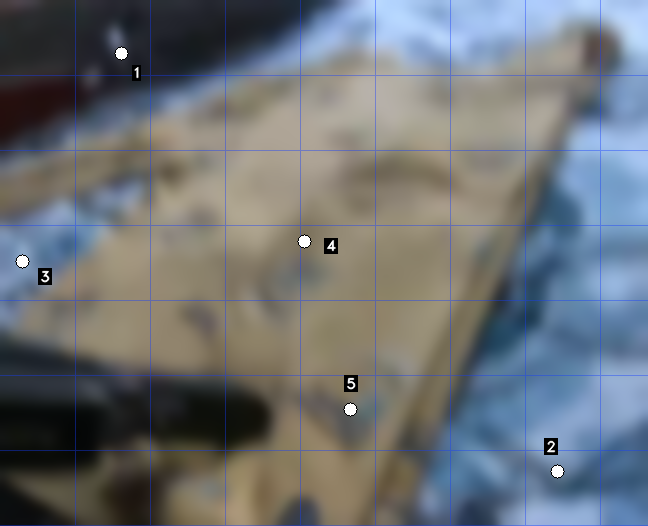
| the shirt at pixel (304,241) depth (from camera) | 27 centimetres |
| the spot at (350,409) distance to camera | 19 centimetres |
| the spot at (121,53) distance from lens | 69 centimetres |
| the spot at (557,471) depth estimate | 16 centimetres |
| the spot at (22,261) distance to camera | 37 centimetres |
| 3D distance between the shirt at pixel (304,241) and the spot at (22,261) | 19 centimetres |
